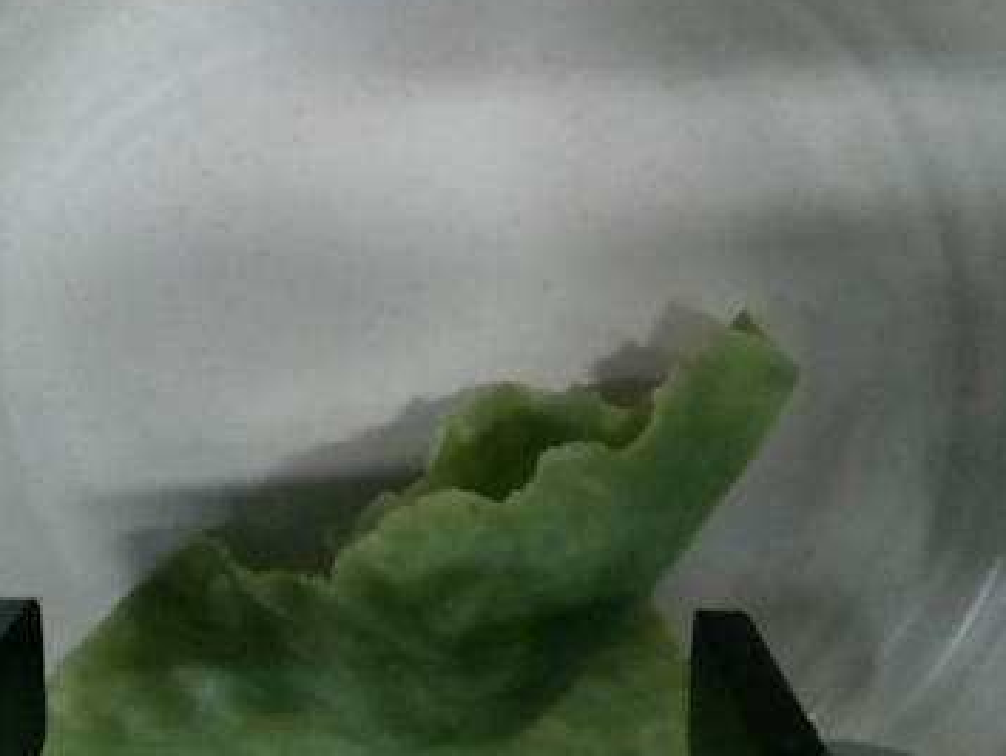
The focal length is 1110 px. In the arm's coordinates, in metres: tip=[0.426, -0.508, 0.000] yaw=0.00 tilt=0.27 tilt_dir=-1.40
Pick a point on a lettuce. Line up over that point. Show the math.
Lettuce: at (433, 686)
Going straight down, the gripper lands at: (368, 661)
Offset right in the picture ≈ 0.010 m
Offset up in the picture ≈ 0.006 m, after correcting for the viewing angle (in raw pixels, the point is below the landing spot)
Picture right, in the arm's axes = (cos(yaw), sin(yaw)) = (cos(0.00), sin(0.00)) = (1.000, 0.000)
Picture up, in the arm's axes = (-sin(yaw), cos(yaw)) = (0.000, 1.000)
Move = offset right × picture right + offset up × picture up = 0.010 × (1.000, 0.000) + 0.006 × (0.000, 1.000) = (0.010, 0.006) m
Target = tip + move = (0.426, -0.508) + (0.010, 0.006) = (0.436, -0.502) m
Length of the move = √(0.010² + 0.006²) = 0.012 m
Lined up before the move (within 0.02 m)? 0.012 < 0.02, so yes
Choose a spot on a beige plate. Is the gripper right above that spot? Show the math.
Beige plate: at (231, 61)
Going straight down, the gripper lands at: (368, 661)
Offset right in the picture ≈ -0.012 m
Offset up in the picture ≈ 0.090 m
Picture right, in the arm's axes = (cos(yaw), sin(yaw)) = (cos(0.00), sin(0.00)) = (1.000, 0.000)
Picture up, in the arm's axes = (-sin(yaw), cos(yaw)) = (0.000, 1.000)
Move = offset right × picture right + offset up × picture up = -0.012 × (1.000, 0.000) + 0.090 × (0.000, 1.000) = (-0.012, 0.090) m
Target = tip + move = (0.426, -0.508) + (-0.012, 0.090) = (0.414, -0.418) m
Length of the move = √((-0.012)² + 0.090²) = 0.091 m
Lined up (within 0.02 m)? 0.091 ≥ 0.02, so no
